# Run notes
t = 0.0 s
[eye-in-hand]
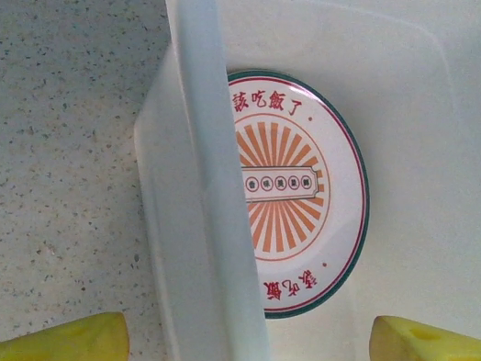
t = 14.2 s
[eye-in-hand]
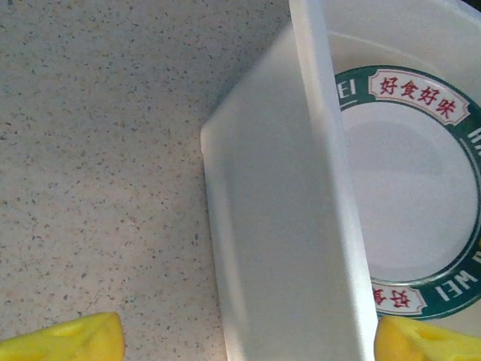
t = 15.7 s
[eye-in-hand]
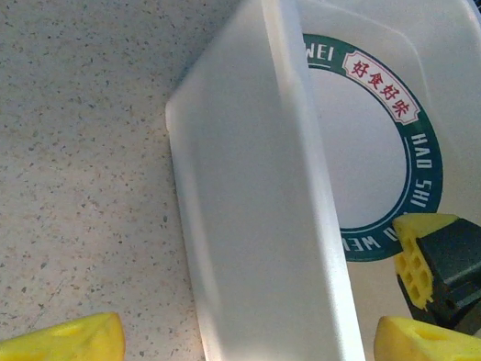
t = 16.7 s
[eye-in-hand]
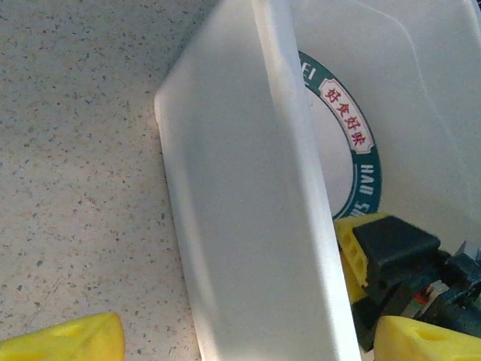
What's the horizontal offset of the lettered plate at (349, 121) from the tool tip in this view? Right: 9.4 cm
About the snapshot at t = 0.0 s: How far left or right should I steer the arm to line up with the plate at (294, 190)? Right: 3.5 cm
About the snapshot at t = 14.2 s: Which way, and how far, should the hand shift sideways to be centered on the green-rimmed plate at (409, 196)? Right: 11.6 cm
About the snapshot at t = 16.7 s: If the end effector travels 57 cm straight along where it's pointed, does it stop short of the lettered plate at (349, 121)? No
